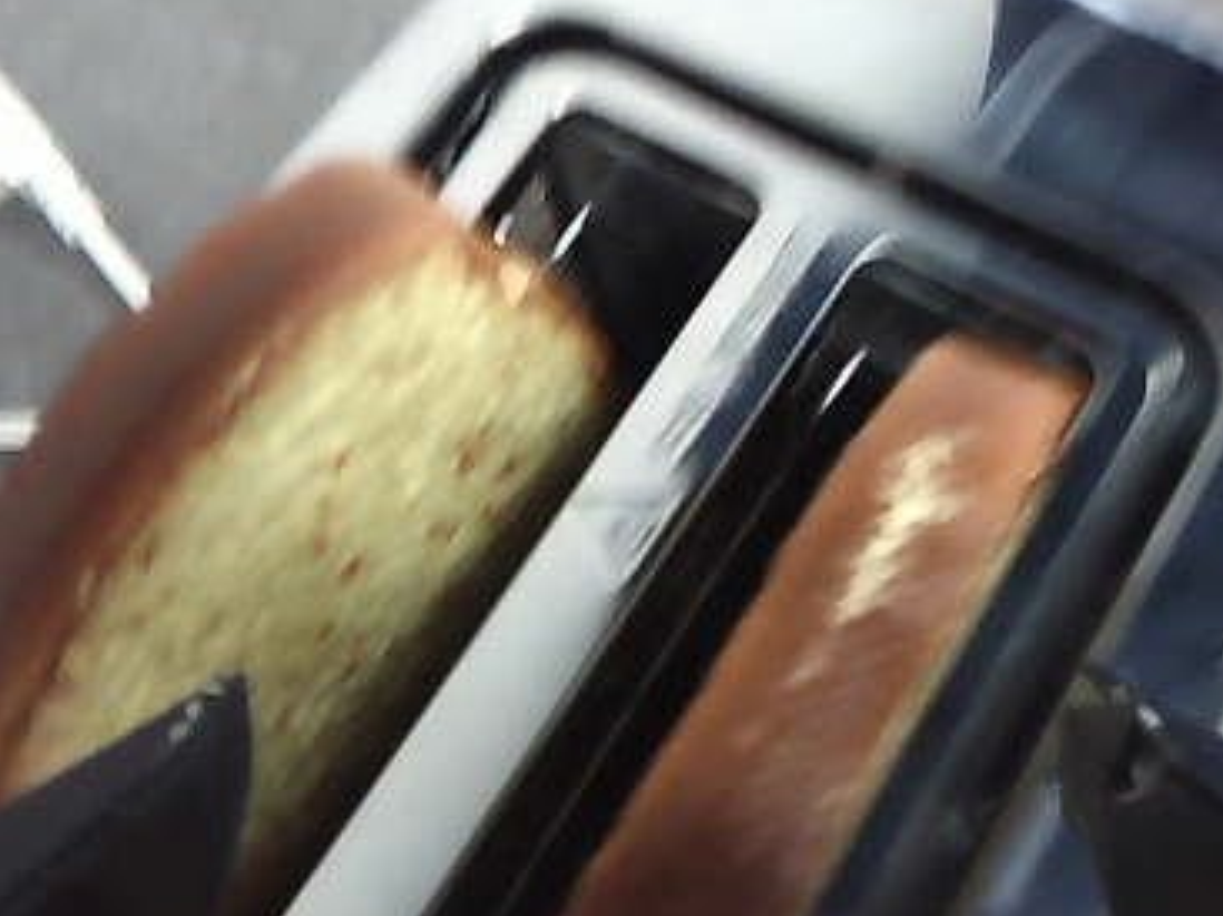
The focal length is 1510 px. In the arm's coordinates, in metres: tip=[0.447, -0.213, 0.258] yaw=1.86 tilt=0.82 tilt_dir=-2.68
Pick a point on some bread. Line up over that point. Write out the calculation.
Bread: pixel (776, 783)
Spot straight below the gripper: (691, 765)
Error right in the picture ~ 0.009 m
Error up in the picture ~ -0.003 m
Picture right, in the arm's axes = (cos(yaw), sin(yaw)) = (cos(1.86), sin(1.86)) = (-0.285, 0.958)
Picture up, in the arm's axes = (-sin(yaw), cos(yaw)) = (-0.958, -0.285)
Move = error right * picture right + error up * picture up = 0.009 * (-0.285, 0.958) + (-0.003) * (-0.958, -0.285) = (0.000, 0.009) m
Goal = tip + move = (0.447, -0.213) + (0.000, 0.009) = (0.447, -0.204) m
Distance to move = sqrt(0.000**2 + 0.009**2) = 0.009 m
Lined up before moving (within 0.02 m)? 0.009 < 0.02, so yes
